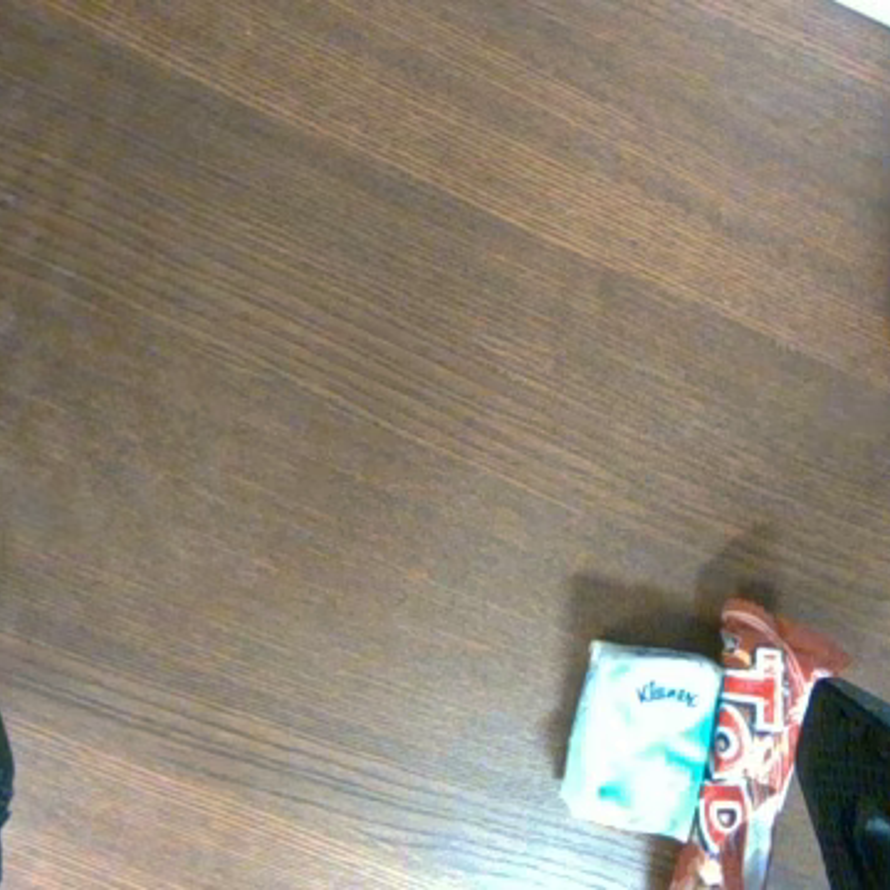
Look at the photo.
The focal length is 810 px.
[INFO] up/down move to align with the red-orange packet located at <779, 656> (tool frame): 15.4 cm down
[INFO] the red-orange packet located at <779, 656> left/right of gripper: right
